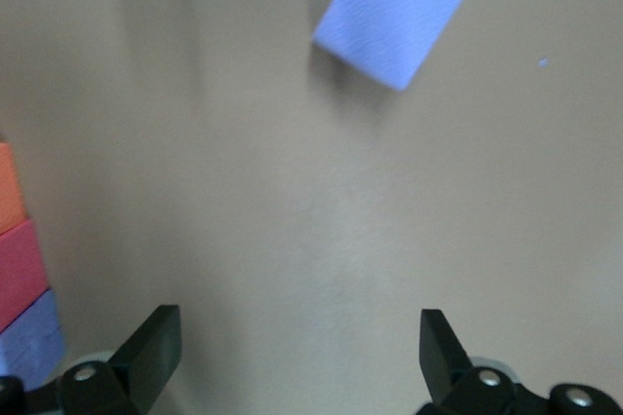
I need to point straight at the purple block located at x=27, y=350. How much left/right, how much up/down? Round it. Move the gripper 21 centimetres to the left and 8 centimetres down.
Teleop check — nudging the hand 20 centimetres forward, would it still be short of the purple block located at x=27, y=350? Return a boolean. False
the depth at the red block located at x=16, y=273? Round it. Somewhere near 29 centimetres.
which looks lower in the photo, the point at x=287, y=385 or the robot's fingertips The point at x=287, y=385 is lower in the photo.
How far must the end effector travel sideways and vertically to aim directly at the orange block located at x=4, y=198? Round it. Go 21 centimetres to the left and 4 centimetres up.
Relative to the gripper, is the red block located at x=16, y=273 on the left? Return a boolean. True
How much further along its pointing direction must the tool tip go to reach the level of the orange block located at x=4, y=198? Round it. Close to 12 centimetres.
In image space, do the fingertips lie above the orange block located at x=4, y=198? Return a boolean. False.
